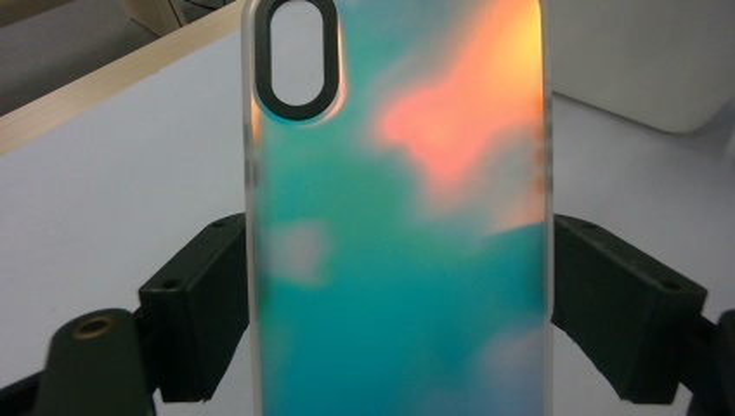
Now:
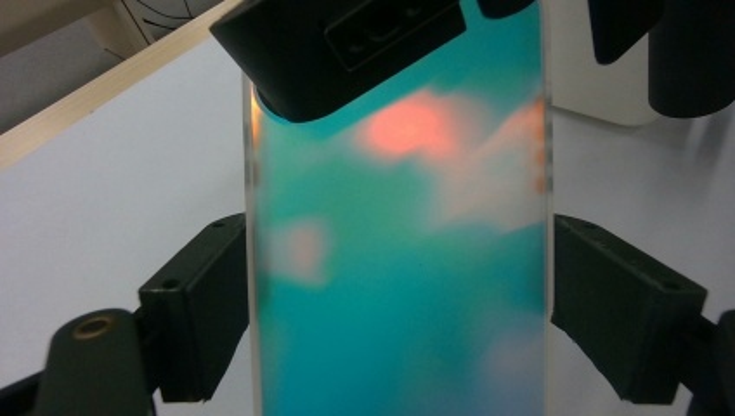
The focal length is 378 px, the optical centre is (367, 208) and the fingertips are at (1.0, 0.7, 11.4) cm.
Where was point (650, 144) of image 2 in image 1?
[691, 153]
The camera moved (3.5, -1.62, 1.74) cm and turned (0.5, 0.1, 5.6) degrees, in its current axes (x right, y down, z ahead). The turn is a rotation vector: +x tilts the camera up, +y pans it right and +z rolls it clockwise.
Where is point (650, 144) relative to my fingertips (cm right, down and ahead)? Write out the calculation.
Same point in image 1: (691, 153)
Lens distortion: small
Without the rotation = (691, 153) rotated by (-0.5, -0.1, -5.6) degrees = (683, 125)
Shift in x = 683 - 650 = 33 px
Pixels from centre = 683 - 367 = 316 px
Depth = (focal length · move right - pixels from centre · move ahead) / shift = (378 · 3.5 - 316 · 1.74) / 33 = (1323 - 549.84) / 33 = 773.16 / 33 = 23.4 cm
Right of the camera ≈ 17.8 cm
Down from the camera ≈ -4.0 cm
From the fingertips = (right, down, depth) - fingertips = (17.8, -4.0, 23.4) - (1.0, 0.7, 11.4) = (16.8, -4.7, 12.0) cm
Between the fingers? no
